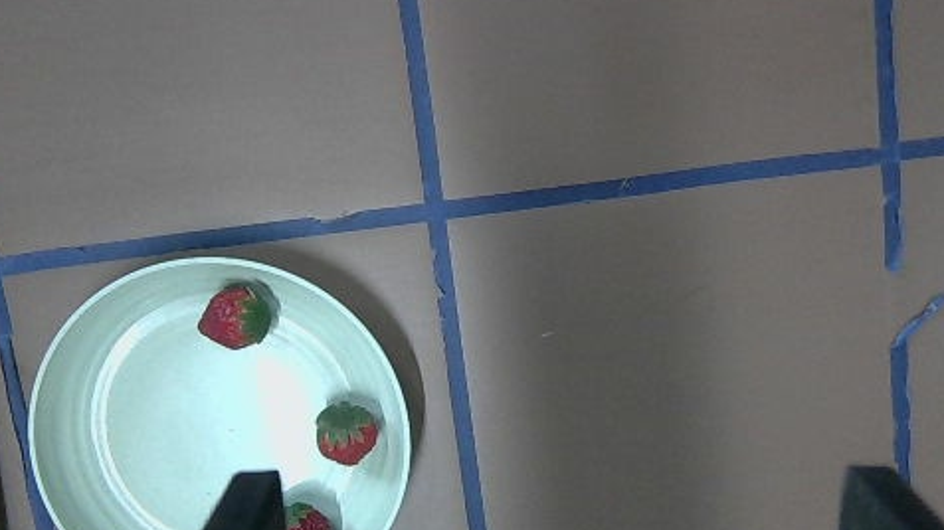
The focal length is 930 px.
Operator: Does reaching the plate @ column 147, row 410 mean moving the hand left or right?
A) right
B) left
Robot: B
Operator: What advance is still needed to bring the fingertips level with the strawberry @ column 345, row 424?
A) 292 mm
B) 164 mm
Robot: A
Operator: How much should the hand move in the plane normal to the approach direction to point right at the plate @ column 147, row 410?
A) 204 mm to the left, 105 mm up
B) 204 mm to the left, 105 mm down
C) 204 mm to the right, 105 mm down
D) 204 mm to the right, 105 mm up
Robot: B
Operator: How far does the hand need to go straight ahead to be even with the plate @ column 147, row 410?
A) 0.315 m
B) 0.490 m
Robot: A
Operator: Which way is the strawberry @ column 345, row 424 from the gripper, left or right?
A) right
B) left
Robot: B
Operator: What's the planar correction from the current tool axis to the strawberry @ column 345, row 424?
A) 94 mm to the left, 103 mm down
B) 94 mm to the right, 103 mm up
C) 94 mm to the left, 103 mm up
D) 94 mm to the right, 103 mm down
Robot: A
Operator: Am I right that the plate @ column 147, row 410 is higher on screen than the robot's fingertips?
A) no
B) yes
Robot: B
